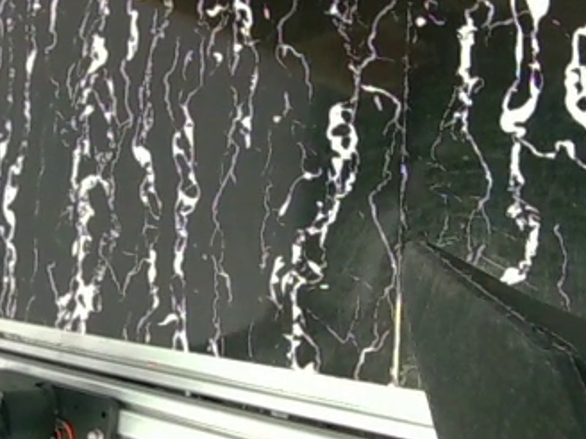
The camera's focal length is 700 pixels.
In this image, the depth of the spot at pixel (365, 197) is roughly 0.519 m.
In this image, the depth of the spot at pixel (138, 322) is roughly 0.636 m.
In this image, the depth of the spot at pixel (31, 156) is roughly 0.762 m.
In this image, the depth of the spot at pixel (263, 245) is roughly 0.566 m.
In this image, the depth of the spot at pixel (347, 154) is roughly 0.529 m.
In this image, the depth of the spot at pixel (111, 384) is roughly 0.651 m.
